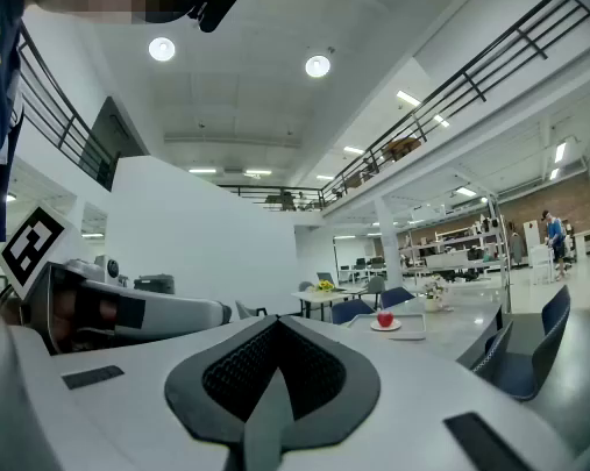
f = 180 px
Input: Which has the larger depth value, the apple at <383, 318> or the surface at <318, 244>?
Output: The surface at <318, 244>.
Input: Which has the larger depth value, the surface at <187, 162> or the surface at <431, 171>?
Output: The surface at <187, 162>.
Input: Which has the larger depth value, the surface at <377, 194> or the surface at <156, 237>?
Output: The surface at <377, 194>.
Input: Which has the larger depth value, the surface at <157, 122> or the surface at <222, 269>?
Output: The surface at <157, 122>.
